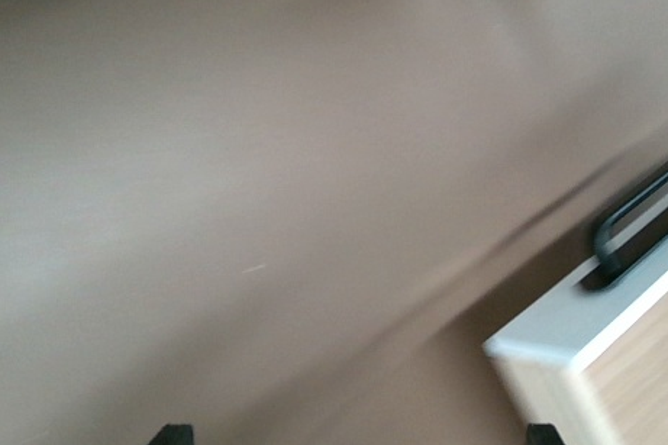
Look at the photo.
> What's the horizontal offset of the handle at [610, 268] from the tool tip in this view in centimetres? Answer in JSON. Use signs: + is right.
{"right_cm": 14.5}
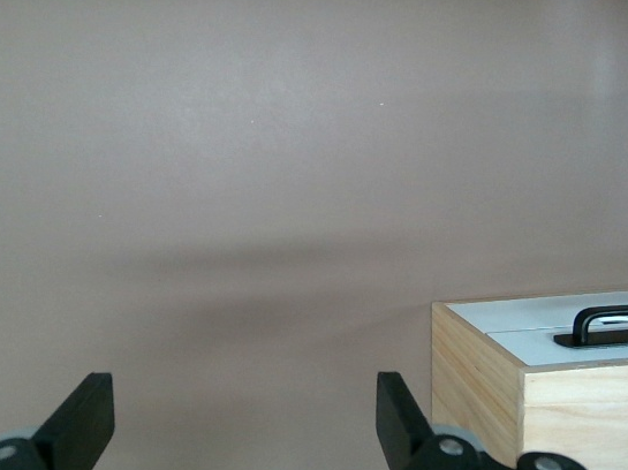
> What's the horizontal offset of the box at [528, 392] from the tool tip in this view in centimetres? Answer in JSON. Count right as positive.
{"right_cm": 23.4}
